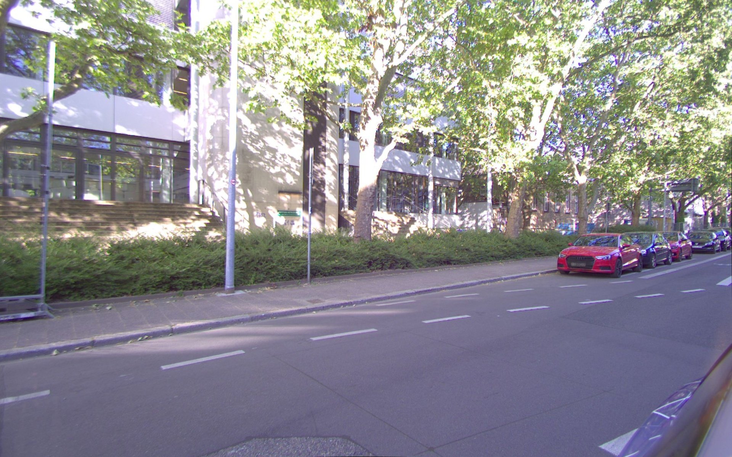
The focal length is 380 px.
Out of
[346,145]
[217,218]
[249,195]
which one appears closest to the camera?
[217,218]

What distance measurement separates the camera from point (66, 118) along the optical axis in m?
16.5

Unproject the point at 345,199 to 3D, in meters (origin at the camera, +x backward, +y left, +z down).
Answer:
(-21.45, 0.87, -1.33)

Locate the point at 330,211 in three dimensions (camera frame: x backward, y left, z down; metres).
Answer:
(-19.67, 1.58, -0.66)

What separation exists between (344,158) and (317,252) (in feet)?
39.6

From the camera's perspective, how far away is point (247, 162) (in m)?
16.8

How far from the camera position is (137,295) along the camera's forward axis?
7051 millimetres

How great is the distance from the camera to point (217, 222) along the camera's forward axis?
15.1 m

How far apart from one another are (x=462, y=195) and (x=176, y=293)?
131 feet

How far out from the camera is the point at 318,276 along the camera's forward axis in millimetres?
9638

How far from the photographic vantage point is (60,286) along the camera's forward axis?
21.1ft

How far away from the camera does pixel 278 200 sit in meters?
17.7

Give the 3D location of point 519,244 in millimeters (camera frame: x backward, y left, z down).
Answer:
(-16430, -6856, 854)

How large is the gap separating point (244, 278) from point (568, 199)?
5844cm

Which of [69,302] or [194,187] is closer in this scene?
[69,302]

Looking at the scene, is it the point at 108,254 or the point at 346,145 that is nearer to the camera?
the point at 108,254

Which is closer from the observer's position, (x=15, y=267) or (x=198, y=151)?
(x=15, y=267)

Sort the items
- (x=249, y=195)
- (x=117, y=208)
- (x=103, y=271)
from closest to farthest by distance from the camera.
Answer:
1. (x=103, y=271)
2. (x=117, y=208)
3. (x=249, y=195)

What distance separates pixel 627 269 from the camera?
14158mm

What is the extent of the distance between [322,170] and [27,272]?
1394 centimetres

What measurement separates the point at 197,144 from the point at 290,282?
398 inches

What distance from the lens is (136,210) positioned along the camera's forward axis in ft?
46.4

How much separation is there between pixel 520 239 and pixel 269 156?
11.8m
